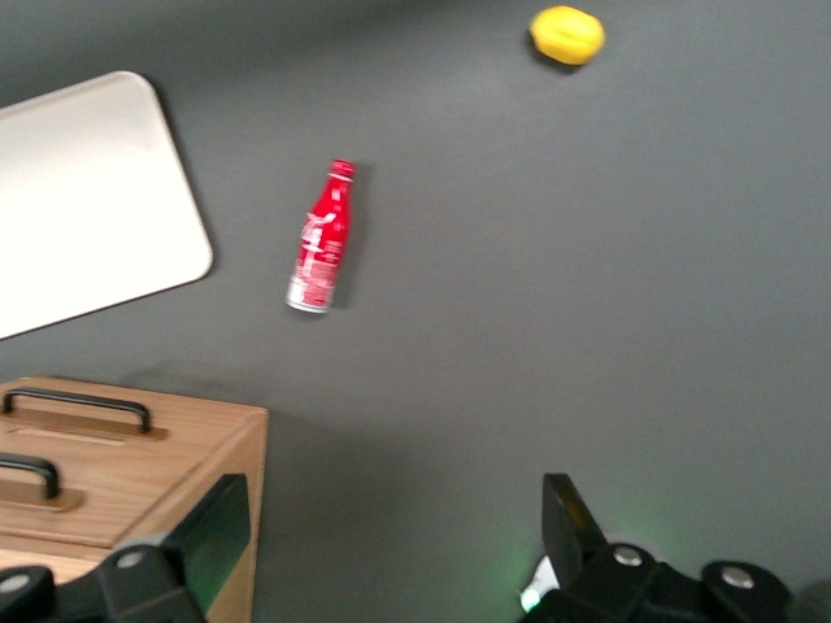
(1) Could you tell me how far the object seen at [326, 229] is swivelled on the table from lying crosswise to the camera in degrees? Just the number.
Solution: 74
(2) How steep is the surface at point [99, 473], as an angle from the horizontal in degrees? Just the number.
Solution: 89
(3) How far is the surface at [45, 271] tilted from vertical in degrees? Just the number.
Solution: 88
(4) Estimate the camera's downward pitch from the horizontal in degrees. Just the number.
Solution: 81
